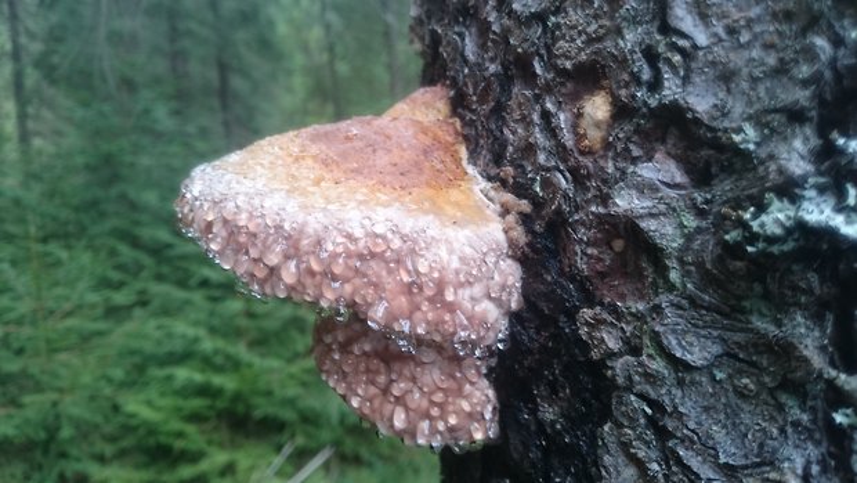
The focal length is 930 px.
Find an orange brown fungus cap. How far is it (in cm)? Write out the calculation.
Position in the image: (366, 223)
Edges: (190, 176), (519, 267)
Size in the image = √((519 − 190)² + (267 − 176)²) = 341 px
Actual size ≈ 9.5 cm
Distance from the camera = focal length × actual size / size in the image = 930 × 9.5 / 341 = 25.9 cm
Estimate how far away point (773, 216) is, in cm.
22.8
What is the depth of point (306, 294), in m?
0.25
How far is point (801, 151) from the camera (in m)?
0.23
